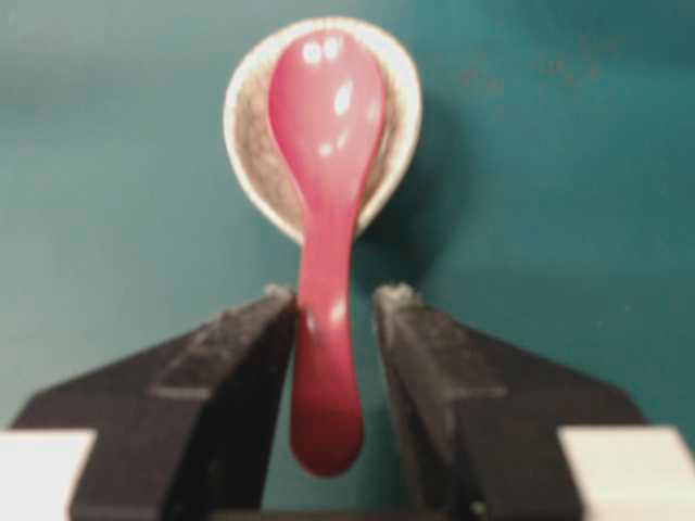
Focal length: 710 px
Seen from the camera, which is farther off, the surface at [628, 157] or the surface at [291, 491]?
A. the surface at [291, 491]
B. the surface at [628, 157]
B

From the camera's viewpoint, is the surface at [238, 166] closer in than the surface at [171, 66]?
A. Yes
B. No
A

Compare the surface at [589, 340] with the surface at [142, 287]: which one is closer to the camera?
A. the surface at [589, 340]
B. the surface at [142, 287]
A

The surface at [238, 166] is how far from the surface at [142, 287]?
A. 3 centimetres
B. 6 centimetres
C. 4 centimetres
B

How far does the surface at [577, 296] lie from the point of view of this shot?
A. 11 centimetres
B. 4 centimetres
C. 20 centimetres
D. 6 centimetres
C

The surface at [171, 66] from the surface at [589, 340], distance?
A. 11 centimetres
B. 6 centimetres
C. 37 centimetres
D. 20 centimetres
D

